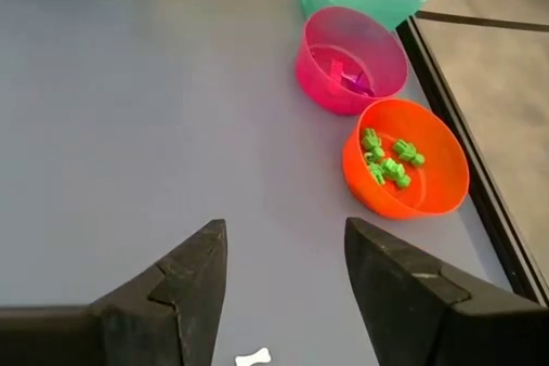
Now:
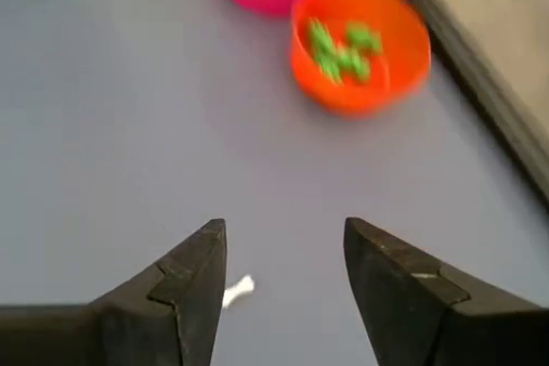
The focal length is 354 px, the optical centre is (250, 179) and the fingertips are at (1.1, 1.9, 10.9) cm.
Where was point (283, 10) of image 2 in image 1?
[345, 111]
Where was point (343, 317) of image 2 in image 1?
out of view
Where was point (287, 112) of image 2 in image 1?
[330, 199]
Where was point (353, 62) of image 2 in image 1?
[397, 172]
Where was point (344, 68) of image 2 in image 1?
[388, 175]
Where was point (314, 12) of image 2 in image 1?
[374, 125]
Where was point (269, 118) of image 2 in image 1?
[312, 201]
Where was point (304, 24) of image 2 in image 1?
[362, 131]
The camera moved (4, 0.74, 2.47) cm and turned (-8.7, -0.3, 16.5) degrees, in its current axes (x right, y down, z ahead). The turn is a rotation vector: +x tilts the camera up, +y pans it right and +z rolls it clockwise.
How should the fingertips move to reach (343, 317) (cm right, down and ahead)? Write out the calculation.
Same point in image 1: out of view, so can't triangulate
Estimated depth ≈ 24.7 cm
Right of the camera = (x - centre x) × depth / focal length = (343 - 250) × 24.7 / 354 = 6.5 cm
Down from the camera = (y - centre y) × depth / focal length = (317 - 179) × 24.7 / 354 = 9.6 cm
From the fingertips = (right, down, depth) - fingertips = (6.5, 9.6, 24.7) - (1.1, 1.9, 10.9) = (5.4, 7.7, 13.8) cm
If I closed now, would that point be between the fingertips? no
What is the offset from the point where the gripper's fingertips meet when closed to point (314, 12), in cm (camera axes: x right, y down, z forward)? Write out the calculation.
Same point in image 1: (374, 125)
Lens distortion: small
Without the rotation = (374, 125) rotated by (8.7, 0.3, -16.5) degrees = (352, 33)
Disparity in x = 352 - 314 = 38 px
Pixels from centre = 352 - 250 = 102 px
Depth = (focal length × move right - pixels from centre × move ahead) / disparity = (354 × 4 - 102 × 2.47) / 38 = (1416 - 251.94) / 38 = 1164.06 / 38 = 30.6 cm
Right of the camera = (x - centre x) × depth / focal length = (314 - 250) × 30.6 / 354 = 5.5 cm
Down from the camera = (y - centre y) × depth / focal length = (12 - 179) × 30.6 / 354 = -14.4 cm
From the fingertips = (right, down, depth) - fingertips = (5.5, -14.4, 30.6) - (1.1, 1.9, 10.9) = (4.4, -16.3, 19.7) cm
If I closed now, would that point be between the fingertips? no
